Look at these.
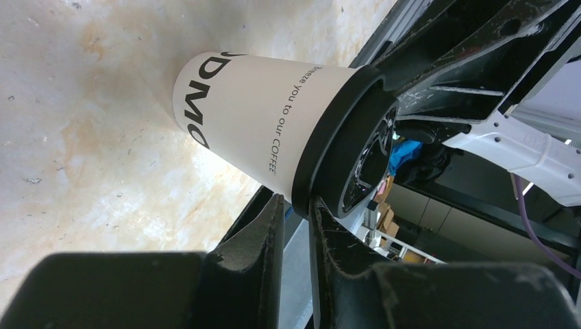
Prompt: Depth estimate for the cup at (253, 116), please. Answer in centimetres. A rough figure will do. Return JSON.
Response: {"result_cm": 15}

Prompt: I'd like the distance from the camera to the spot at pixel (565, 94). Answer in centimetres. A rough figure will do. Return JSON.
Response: {"result_cm": 65}

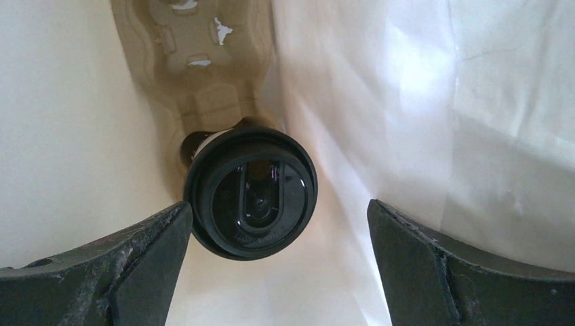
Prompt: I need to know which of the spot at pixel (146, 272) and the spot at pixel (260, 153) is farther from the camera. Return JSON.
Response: {"result": "spot at pixel (260, 153)"}

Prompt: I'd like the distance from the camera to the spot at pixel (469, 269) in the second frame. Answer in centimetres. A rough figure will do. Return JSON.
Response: {"result_cm": 7}

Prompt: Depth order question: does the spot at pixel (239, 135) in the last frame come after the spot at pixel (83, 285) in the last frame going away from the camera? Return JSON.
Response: {"result": true}

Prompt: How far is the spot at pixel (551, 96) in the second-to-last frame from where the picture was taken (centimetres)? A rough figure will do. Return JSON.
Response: {"result_cm": 67}

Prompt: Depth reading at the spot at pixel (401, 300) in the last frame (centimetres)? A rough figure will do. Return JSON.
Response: {"result_cm": 11}

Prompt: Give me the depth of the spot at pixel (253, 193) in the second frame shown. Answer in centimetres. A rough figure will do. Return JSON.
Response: {"result_cm": 16}

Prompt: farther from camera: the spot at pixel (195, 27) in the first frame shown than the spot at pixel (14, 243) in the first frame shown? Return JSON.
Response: {"result": true}

